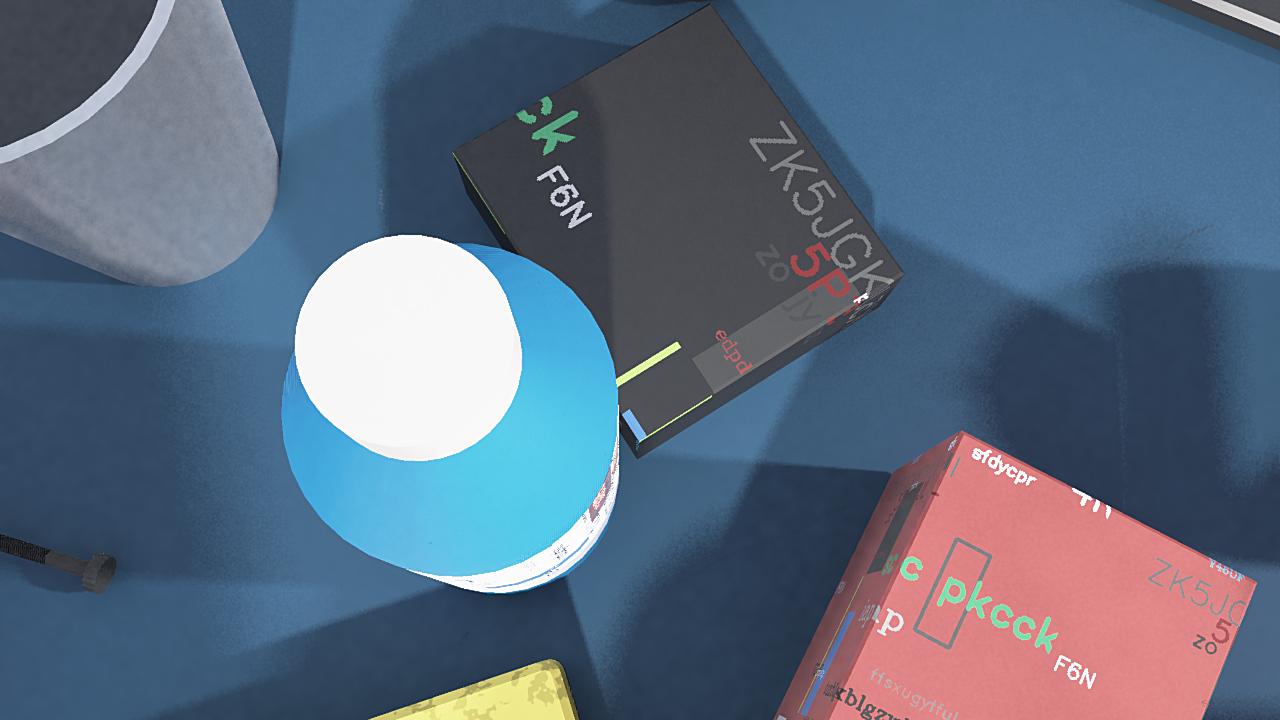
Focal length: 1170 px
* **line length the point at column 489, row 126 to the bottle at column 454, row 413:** 18.2 cm
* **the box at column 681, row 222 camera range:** 28.7 cm
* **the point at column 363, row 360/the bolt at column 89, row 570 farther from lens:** The bolt at column 89, row 570
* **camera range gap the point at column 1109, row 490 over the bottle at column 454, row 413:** 14.6 cm
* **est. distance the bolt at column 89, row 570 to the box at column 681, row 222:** 16.8 cm
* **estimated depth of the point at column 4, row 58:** 28.5 cm
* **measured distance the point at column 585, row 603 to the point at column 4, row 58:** 19.6 cm
